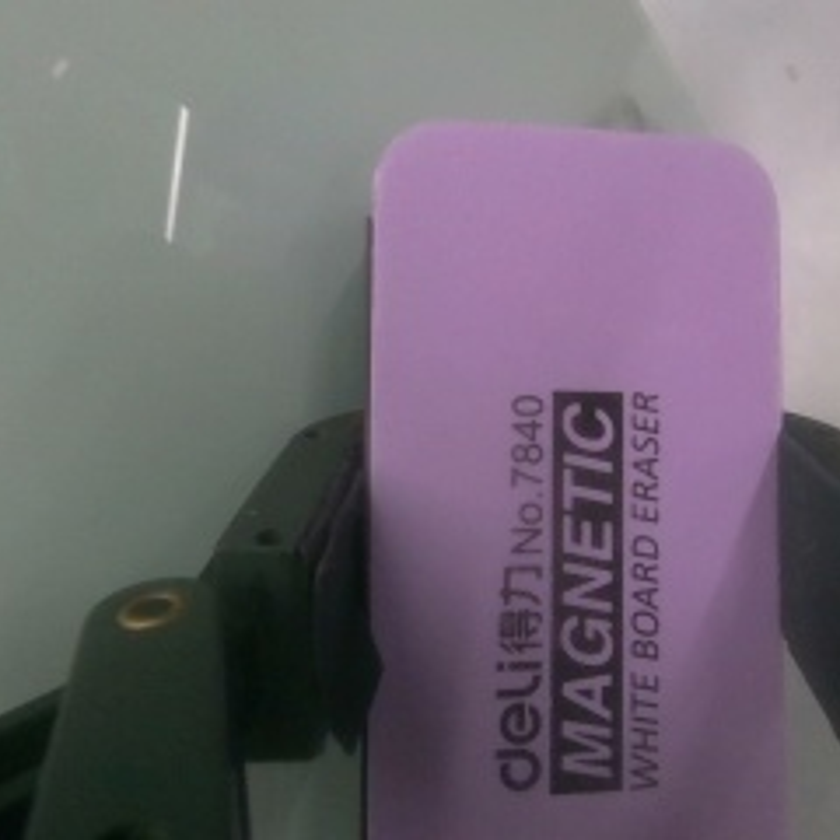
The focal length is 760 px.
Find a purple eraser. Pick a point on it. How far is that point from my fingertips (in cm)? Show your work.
Where the fingertips would meet: pixel (555, 470), depth: about 11.4 cm
Purple eraser: pixel (575, 432), depth: about 8.1 cm
Forward = object depth - fingertip depth = 8.1 - 11.4 = -3.3 cm
Right of the fingertips: about 0.0 cm
Down from the fingertips: about -0.6 cm
Straight-line distance = sqrt(forward^2 + right^2 + down^2) = sqrt((-3.3)^2 + 0.0^2 + (-0.6)^2) = 3.4 cm
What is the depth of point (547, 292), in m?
0.083
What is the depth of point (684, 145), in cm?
8.8
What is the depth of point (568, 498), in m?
0.080
